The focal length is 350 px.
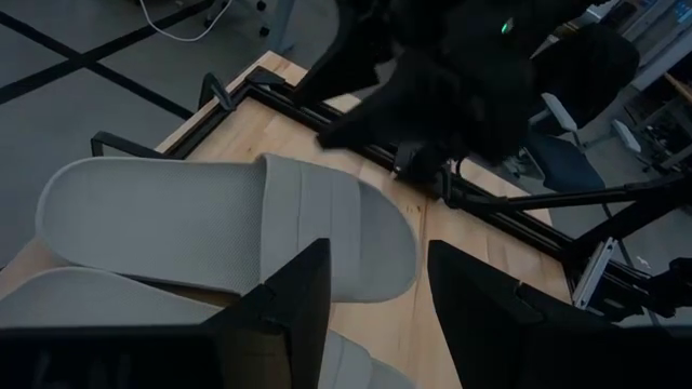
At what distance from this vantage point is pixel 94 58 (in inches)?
67.42

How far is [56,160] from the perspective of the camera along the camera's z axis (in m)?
1.300

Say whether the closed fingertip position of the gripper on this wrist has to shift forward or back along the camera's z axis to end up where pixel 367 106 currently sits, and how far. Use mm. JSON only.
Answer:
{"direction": "forward", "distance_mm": 96}

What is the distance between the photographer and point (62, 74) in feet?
5.166

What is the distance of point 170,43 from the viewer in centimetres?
203.0

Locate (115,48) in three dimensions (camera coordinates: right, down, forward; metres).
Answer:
(-1.228, -0.787, 1.821)

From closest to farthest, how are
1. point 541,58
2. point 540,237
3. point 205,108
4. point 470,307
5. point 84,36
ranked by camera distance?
point 470,307
point 205,108
point 540,237
point 84,36
point 541,58

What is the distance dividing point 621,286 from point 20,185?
1.790 m

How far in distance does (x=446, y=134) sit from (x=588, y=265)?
25.83 inches

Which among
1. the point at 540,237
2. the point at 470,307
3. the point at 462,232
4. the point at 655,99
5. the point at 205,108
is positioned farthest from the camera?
the point at 655,99

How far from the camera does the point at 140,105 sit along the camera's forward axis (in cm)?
165.1

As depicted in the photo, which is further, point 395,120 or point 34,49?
point 34,49

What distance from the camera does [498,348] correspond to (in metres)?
0.066

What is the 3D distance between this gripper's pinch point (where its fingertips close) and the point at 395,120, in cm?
12.0

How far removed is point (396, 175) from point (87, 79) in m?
1.694

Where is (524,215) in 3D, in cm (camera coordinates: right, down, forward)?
(38.3, 3.9, 75.6)

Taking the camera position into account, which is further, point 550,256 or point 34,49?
point 34,49

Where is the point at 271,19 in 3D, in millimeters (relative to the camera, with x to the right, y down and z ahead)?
(-574, -1333, 2609)

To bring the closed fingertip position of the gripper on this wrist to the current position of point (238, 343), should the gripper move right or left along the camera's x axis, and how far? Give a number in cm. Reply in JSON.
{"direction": "left", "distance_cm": 2.3}

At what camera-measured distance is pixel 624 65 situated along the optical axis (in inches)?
73.53

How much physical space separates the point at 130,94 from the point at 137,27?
2.065ft

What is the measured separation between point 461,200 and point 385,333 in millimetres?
340

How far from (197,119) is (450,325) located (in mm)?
543

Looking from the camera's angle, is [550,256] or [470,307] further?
[550,256]

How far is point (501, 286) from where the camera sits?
0.072 meters

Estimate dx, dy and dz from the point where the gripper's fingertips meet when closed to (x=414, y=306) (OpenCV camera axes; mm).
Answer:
(87, 140, 401)

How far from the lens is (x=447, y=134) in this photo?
212 millimetres
